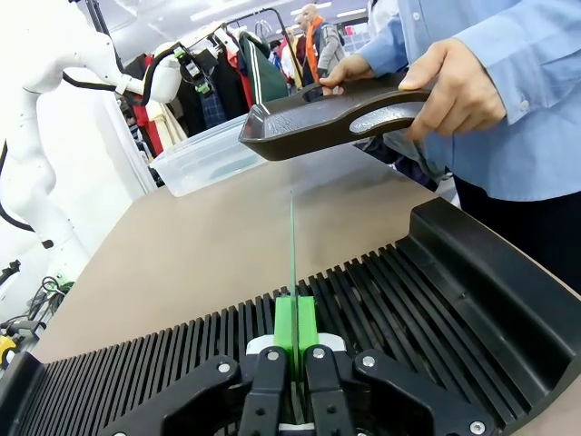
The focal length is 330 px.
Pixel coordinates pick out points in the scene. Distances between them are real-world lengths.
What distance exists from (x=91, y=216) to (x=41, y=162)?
123.8 cm

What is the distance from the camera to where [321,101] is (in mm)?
579

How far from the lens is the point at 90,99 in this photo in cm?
163.1

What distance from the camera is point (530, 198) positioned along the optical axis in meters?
0.302

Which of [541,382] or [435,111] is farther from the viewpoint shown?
[435,111]

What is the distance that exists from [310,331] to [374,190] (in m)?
0.308

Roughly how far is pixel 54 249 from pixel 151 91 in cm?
53.4

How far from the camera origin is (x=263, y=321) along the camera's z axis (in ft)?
0.784

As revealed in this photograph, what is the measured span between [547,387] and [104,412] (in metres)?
0.283

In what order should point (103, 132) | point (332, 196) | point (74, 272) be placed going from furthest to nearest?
point (103, 132)
point (74, 272)
point (332, 196)

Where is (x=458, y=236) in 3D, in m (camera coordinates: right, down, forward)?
(0.115, 0.009, 0.205)

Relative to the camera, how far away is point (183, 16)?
4167mm

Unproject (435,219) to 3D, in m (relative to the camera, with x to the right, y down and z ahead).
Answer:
(0.109, -0.004, 0.232)

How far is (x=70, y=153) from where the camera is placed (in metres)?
1.667

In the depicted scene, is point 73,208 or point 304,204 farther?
point 73,208

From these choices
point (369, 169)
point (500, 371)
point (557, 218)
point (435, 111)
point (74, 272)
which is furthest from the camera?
point (74, 272)

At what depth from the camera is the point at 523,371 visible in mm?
125

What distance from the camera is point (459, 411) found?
7.7 cm

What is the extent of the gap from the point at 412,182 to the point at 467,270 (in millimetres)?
230

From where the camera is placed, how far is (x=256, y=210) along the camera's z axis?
1.624 feet

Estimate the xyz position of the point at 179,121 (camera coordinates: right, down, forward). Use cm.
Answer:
(-66.8, -61.4, 181.9)

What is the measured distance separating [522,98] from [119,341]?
468 millimetres

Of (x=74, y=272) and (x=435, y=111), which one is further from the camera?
(x=74, y=272)
